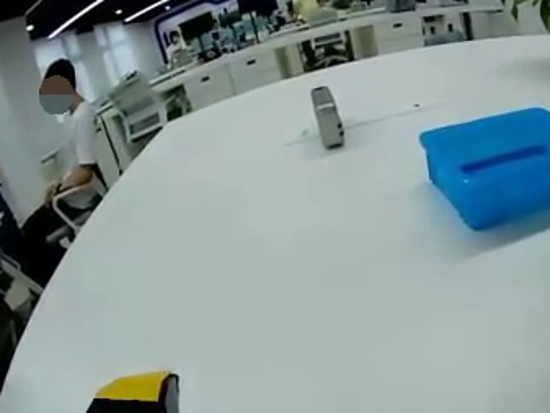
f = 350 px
Estimate the camera's range to pixel (232, 374). (in cm) 23.9 cm
From the camera's viewpoint, is pixel (384, 226) closer in than pixel (116, 106)? Yes
How far into the scene is pixel (133, 12), counting from the camera (cm)? 536.3 cm
